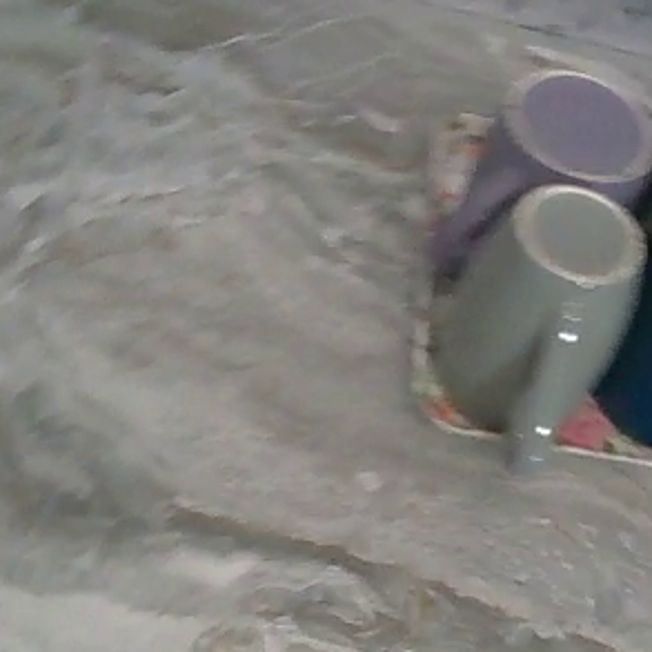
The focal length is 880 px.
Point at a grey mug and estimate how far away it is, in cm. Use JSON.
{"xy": [544, 299], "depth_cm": 35.3}
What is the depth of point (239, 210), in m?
0.464
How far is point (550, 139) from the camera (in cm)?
40.5
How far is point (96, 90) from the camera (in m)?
0.484
